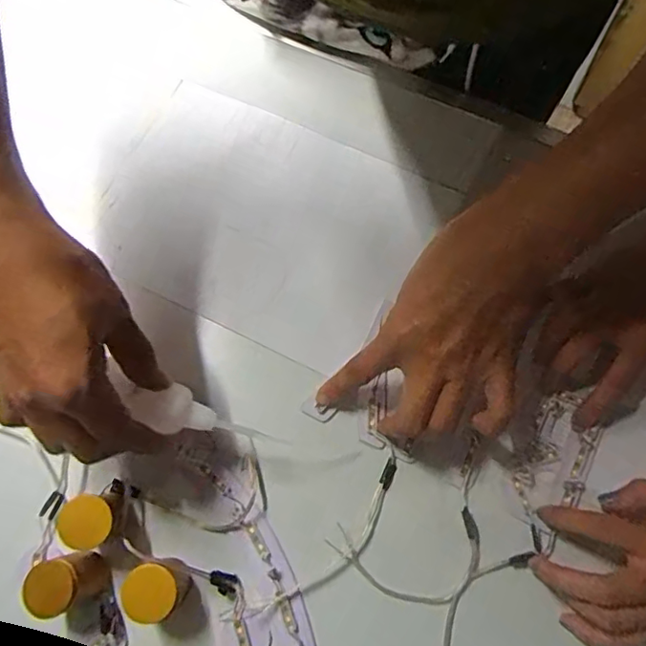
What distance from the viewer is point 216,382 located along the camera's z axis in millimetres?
423

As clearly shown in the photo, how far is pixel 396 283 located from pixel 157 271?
7.59 inches

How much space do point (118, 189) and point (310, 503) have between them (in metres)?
0.305

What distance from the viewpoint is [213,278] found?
453mm

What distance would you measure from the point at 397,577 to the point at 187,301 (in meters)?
0.257

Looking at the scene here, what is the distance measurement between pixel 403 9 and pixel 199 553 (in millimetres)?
445

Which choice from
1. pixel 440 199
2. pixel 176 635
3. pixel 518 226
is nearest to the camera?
pixel 518 226

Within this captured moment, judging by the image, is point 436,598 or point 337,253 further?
point 337,253

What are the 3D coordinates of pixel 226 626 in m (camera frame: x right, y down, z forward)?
(-0.065, 0.202, 0.372)

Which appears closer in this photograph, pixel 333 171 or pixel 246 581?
pixel 246 581

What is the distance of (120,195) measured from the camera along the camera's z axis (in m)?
0.474

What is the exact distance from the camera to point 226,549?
1.280ft

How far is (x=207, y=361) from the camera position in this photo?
0.426 meters

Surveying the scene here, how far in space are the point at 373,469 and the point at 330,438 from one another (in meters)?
0.039

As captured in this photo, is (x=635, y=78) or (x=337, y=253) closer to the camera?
(x=635, y=78)

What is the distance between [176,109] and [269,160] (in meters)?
0.100

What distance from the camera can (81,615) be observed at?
37.6 centimetres

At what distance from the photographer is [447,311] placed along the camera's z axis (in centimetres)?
33.6

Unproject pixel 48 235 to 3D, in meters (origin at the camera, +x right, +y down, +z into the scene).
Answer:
(-0.139, -0.044, 0.281)

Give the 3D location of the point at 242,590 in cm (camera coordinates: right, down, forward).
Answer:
(-5.5, 18.2, 38.0)

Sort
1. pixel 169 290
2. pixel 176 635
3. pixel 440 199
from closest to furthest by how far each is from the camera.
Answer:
1. pixel 176 635
2. pixel 169 290
3. pixel 440 199

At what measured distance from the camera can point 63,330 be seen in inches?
11.08

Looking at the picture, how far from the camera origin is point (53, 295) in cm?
28.0
